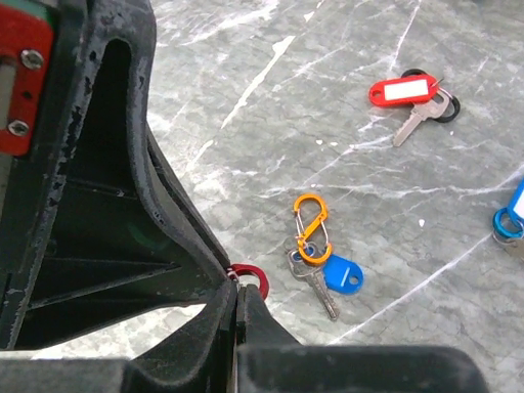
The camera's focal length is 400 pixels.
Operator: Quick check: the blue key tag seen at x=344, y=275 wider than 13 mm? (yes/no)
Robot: Yes
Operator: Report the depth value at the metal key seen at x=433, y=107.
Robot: Roughly 294 mm
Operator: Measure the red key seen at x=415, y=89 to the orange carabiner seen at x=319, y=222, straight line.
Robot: Roughly 124 mm
